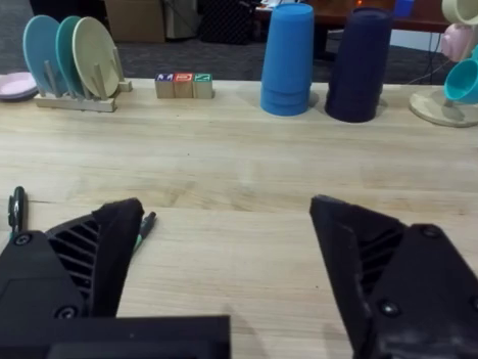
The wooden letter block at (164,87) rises 3.0 centimetres from the table.
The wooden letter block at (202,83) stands 3.0 centimetres high.
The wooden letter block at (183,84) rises 3.0 centimetres from the table.
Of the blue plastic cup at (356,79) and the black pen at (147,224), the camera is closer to the black pen.
